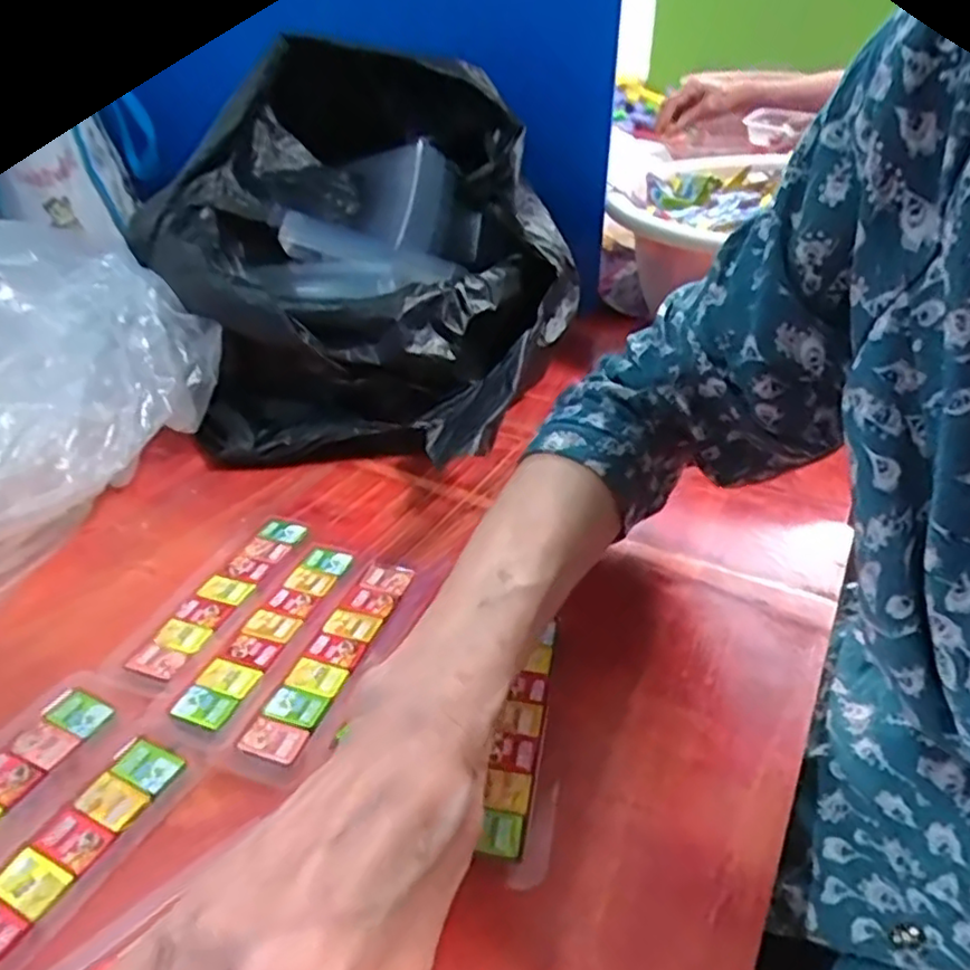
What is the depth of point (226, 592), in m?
0.371
